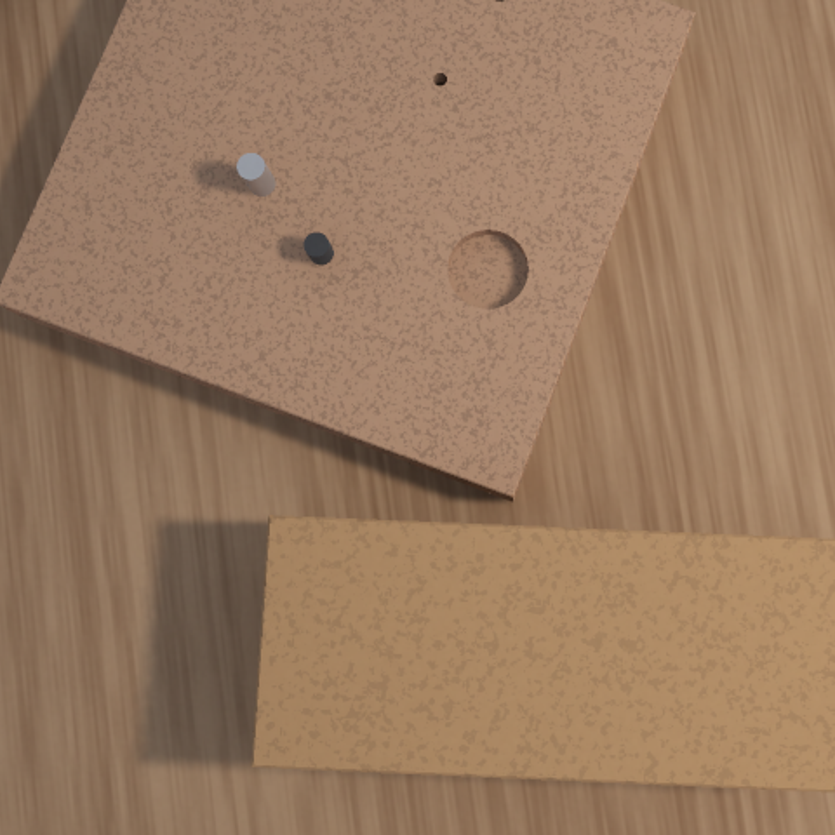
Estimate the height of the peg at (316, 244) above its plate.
Approximately 10 mm.
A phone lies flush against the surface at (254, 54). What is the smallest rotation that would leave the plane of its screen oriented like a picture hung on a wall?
Approximately 90°.
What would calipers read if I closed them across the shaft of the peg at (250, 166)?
Approximately 9 mm.
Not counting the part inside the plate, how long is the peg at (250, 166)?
Approximately 17 mm.
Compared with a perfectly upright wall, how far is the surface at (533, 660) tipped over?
Approximately 90°.
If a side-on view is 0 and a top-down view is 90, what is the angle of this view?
Approximately 81°.
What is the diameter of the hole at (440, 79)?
Approximately 5 mm.
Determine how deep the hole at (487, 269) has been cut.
Approximately 6 mm.
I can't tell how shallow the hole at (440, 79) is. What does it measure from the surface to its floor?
Approximately 8 mm.
